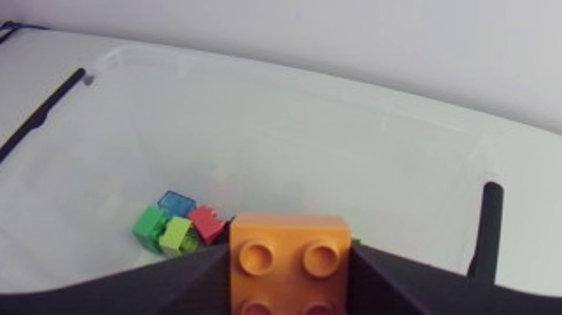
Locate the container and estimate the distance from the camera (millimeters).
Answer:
[328,151], 260 millimeters

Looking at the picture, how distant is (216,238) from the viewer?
33.9 centimetres

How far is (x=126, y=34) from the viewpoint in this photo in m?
0.63

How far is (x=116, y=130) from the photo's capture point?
29.9 cm

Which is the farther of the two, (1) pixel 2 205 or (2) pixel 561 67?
(2) pixel 561 67

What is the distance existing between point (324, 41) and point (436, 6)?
157 mm

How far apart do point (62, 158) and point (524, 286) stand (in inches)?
16.22

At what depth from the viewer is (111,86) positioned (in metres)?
0.28

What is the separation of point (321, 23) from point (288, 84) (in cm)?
28.5

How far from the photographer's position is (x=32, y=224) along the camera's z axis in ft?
0.78

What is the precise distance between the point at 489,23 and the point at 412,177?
27.9 cm

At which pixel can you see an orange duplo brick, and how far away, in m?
(289, 270), 0.098 m

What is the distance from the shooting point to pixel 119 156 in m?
0.31

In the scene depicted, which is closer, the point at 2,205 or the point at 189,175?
the point at 2,205

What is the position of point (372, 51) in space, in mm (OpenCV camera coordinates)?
(118, -137, 495)

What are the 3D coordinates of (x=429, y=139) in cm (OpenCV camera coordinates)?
(8.7, -1.1, 22.1)

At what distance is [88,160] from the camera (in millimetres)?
279

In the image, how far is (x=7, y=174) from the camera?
0.690 feet
